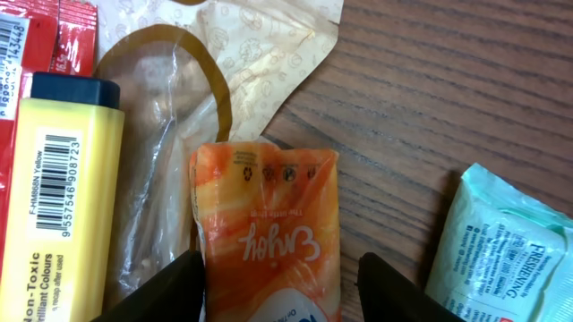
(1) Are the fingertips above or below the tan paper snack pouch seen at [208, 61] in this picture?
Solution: below
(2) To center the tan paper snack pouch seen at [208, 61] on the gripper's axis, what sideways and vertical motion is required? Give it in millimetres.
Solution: 26 mm left and 61 mm up
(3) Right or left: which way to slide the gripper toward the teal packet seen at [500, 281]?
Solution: right
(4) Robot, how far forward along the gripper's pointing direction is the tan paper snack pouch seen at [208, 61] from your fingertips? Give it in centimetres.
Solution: about 3.1 cm
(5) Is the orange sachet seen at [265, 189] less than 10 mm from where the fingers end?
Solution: no
